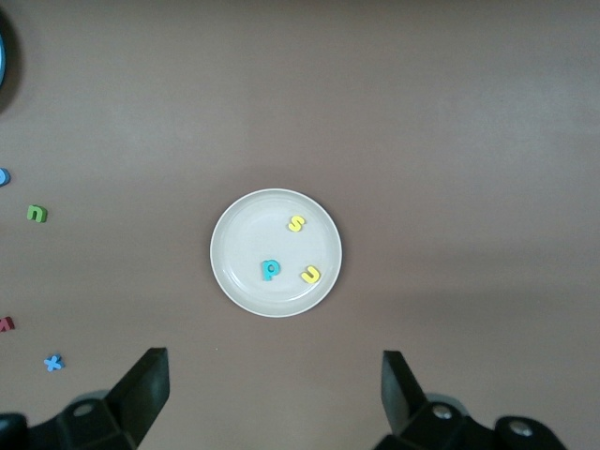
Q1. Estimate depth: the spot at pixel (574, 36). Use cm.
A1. 51.4cm

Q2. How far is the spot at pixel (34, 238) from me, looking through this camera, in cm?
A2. 58.1cm

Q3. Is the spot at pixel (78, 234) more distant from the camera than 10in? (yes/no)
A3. yes

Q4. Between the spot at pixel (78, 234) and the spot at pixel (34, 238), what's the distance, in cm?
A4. 7.4cm

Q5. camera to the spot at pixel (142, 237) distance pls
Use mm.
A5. 575mm

